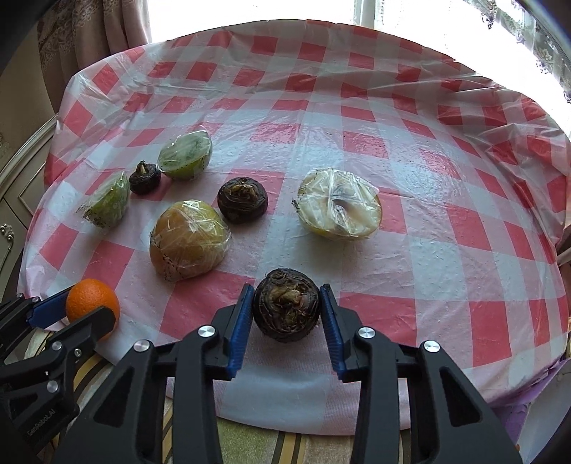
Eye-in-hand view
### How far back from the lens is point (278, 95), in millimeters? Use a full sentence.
The distance between the lens and point (278, 95) is 356 mm.

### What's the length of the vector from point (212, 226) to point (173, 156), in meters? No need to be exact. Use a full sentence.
The straight-line distance between point (212, 226) and point (173, 156) is 0.10 m.

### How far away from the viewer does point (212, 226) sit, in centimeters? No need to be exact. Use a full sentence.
Point (212, 226) has a depth from the camera of 14 cm.

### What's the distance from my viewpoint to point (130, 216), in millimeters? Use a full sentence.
Point (130, 216) lies at roughly 179 mm from the camera.

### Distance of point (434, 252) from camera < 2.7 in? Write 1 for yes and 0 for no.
0

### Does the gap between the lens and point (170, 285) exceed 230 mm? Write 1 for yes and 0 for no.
0

